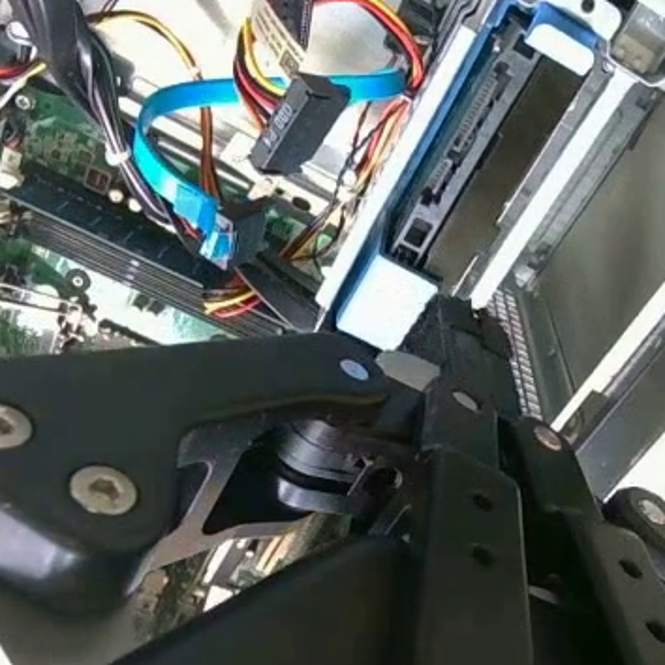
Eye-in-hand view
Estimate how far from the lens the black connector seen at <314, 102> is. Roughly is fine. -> ~160 mm
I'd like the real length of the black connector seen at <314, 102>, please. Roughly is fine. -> ~25 mm
